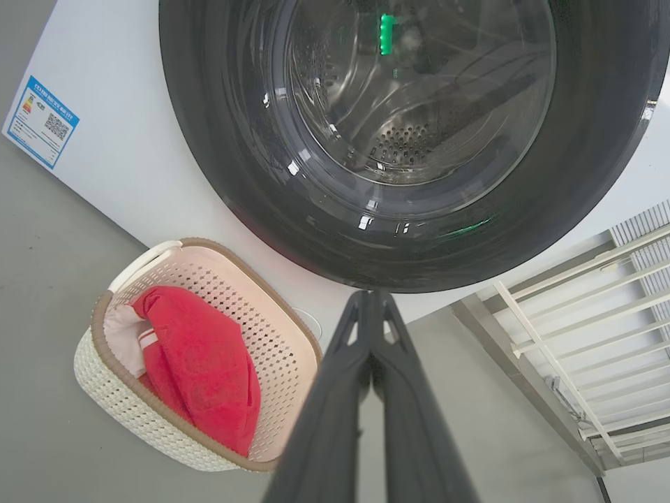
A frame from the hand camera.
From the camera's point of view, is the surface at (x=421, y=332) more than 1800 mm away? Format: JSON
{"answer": false}
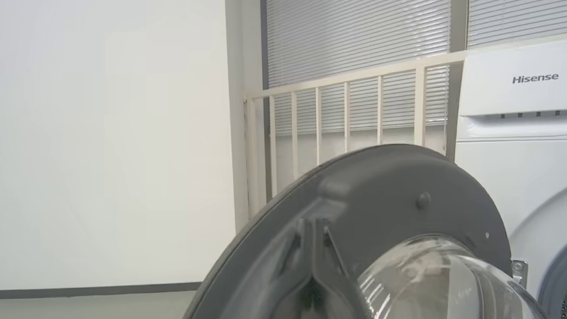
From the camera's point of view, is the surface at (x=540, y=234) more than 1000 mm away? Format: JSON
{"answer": false}
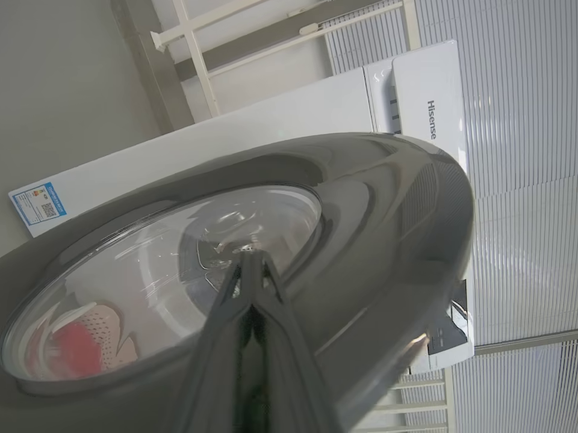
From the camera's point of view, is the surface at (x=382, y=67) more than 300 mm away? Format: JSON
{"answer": true}
